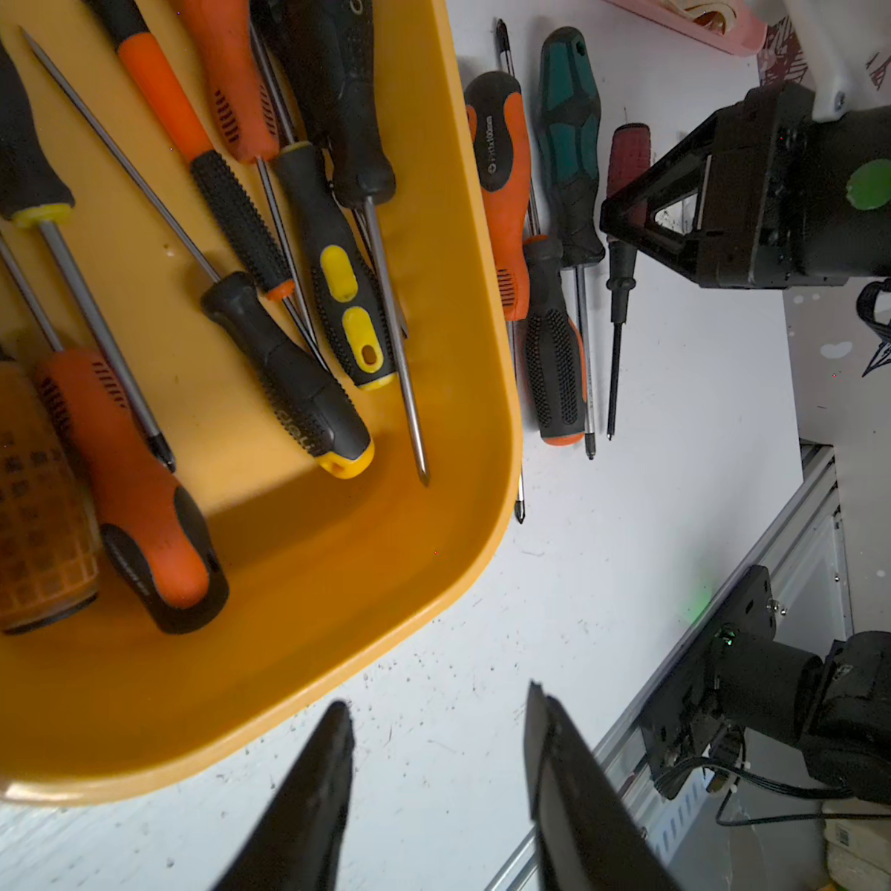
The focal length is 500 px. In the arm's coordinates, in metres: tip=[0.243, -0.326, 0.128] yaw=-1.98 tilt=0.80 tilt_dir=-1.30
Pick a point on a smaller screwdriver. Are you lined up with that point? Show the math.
Smaller screwdriver: pixel (639, 143)
Going straight down, the gripper lands at: (291, 613)
Error right in the picture ~ 0.182 m
Error up in the picture ~ 0.192 m
Picture right, in the arm's axes = (cos(yaw), sin(yaw)) = (cos(-1.98), sin(-1.98)) = (-0.398, -0.917)
Picture up, in the arm's axes = (-sin(yaw), cos(yaw)) = (0.917, -0.398)
Move = error right * picture right + error up * picture up = 0.182 * (-0.398, -0.917) + 0.192 * (0.917, -0.398) = (0.104, -0.243) m
New position = tip + move = (0.243, -0.326) + (0.104, -0.243) = (0.347, -0.569) m
Distance to move = sqrt(0.104**2 + (-0.243)**2) = 0.264 m
Lined up (within 0.02 m)? 0.264 >= 0.02, so no
